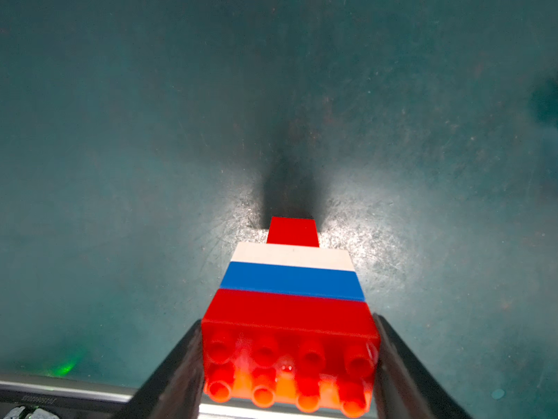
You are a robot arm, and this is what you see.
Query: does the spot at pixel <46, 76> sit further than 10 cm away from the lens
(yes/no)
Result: yes
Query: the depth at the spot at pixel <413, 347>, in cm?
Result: Roughly 20.1 cm from the viewpoint.
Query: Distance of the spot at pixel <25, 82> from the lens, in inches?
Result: It's roughly 6.1 in from the lens.
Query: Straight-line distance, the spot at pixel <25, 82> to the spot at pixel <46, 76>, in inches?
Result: Close to 0.6 in.
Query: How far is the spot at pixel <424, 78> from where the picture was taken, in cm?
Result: Close to 13.5 cm.
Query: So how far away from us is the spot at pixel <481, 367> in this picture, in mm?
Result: Its depth is about 202 mm.
